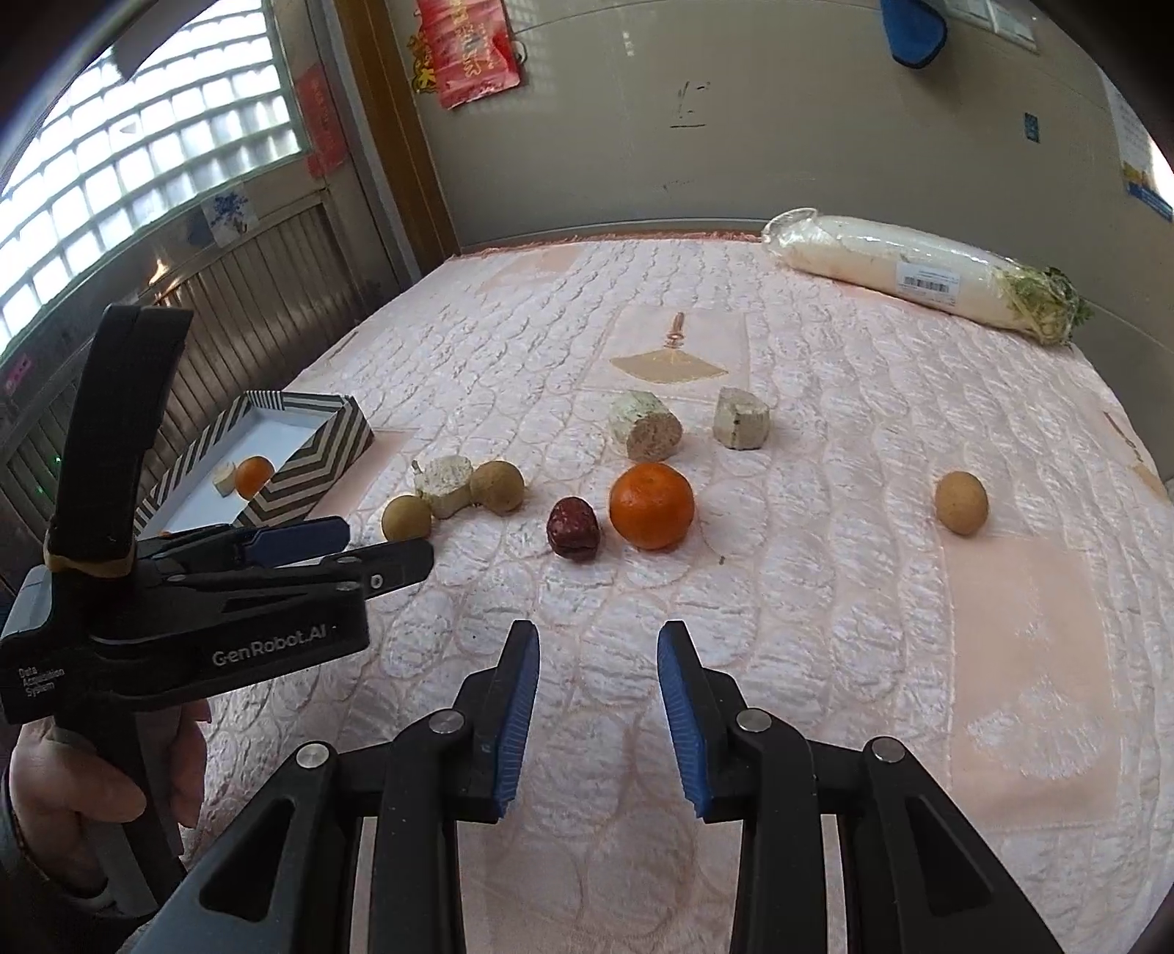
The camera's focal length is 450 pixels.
A grasp on the tangerine at (650, 508) requires a jaw opening of about 0.03 m.
The photo places the tangerine at (650, 508) at a depth of 0.17 m.
